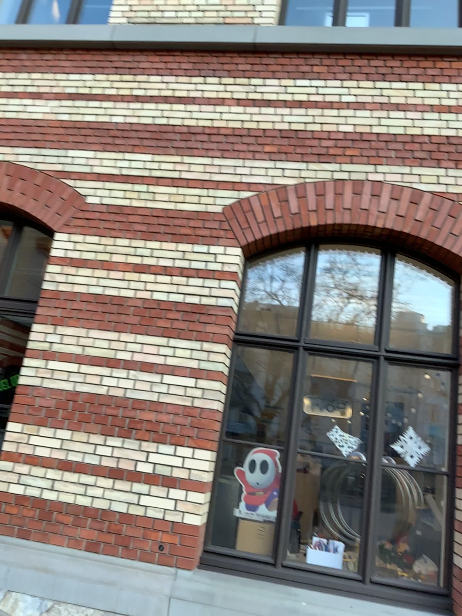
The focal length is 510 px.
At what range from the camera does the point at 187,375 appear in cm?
377

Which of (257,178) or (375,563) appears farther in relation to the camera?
(257,178)

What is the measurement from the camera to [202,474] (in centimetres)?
355

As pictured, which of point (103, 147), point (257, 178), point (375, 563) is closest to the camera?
point (375, 563)

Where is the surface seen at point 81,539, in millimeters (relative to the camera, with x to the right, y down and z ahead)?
(-1020, 1633, 3525)

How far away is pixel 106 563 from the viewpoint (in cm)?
344

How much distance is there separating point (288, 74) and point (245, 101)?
437 mm

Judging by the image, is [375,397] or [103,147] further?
[103,147]

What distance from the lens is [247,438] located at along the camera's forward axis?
3.98 meters

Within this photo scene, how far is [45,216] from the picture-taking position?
4328 millimetres

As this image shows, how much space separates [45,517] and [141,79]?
3.69m

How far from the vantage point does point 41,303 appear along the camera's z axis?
4.12 m

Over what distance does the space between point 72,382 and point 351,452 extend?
214 cm

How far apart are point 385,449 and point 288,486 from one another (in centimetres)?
75

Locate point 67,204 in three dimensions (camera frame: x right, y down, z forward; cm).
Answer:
(-137, -82, 432)

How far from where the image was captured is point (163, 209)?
4.17 metres

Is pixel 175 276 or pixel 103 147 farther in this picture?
pixel 103 147

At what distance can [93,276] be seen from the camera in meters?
4.08

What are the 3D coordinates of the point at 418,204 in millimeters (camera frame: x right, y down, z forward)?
(1436, -738, 3904)

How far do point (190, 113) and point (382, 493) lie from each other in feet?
11.2

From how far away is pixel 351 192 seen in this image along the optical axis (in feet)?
13.2

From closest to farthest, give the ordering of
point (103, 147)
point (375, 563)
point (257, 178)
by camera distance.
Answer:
point (375, 563)
point (257, 178)
point (103, 147)

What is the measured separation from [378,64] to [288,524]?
372cm
